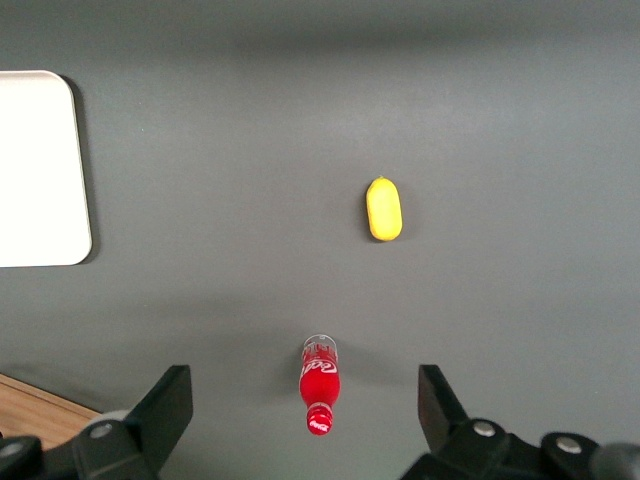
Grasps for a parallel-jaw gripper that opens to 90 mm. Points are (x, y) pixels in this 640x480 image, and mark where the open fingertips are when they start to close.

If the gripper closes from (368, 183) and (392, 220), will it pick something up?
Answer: No

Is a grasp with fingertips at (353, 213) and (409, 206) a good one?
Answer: Yes

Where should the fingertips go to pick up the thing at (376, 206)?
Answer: [[359, 212], [403, 204]]

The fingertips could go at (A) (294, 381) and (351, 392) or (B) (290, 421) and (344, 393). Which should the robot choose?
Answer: B

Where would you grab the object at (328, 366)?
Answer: [[296, 404], [343, 404]]

